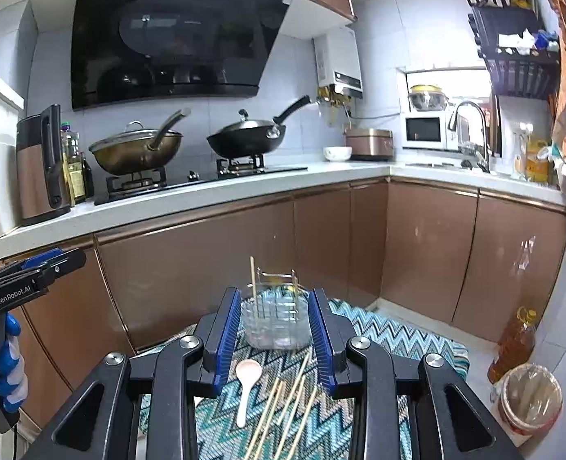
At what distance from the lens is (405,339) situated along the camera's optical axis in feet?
1.642

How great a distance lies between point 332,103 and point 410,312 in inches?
54.61

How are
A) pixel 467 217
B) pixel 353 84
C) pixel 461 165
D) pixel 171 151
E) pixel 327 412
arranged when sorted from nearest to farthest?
1. pixel 327 412
2. pixel 171 151
3. pixel 467 217
4. pixel 461 165
5. pixel 353 84

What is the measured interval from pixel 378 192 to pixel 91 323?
1.167 m

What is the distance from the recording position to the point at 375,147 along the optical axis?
1.434m

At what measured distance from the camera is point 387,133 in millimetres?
1424

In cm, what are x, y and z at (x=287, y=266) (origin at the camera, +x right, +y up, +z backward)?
(1.6, -11.8, -81.4)

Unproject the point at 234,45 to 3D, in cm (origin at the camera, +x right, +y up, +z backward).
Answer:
(-20.2, 79.9, -86.0)

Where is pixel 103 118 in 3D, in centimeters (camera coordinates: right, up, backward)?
(-76.4, 48.1, -79.2)

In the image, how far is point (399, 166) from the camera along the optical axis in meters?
1.057

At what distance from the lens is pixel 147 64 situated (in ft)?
2.388

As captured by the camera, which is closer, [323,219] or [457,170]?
[323,219]

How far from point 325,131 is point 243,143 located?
902 mm

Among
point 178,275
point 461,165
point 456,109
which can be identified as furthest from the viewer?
point 461,165

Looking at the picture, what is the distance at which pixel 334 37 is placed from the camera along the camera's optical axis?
1.284 metres

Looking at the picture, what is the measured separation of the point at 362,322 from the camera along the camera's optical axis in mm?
586

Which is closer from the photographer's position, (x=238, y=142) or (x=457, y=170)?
(x=238, y=142)

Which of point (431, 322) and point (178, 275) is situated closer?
point (178, 275)

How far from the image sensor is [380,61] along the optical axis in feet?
4.718

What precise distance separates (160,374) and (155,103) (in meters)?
1.187

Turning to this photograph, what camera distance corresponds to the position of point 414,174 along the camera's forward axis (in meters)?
1.003

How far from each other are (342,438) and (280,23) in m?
1.397

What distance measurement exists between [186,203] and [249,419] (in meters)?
0.477
